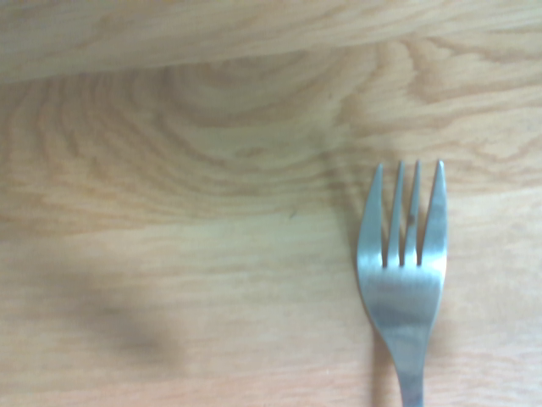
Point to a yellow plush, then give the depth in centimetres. yellow plush not visible
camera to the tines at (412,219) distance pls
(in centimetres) 17.5
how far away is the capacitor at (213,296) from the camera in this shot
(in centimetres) not found
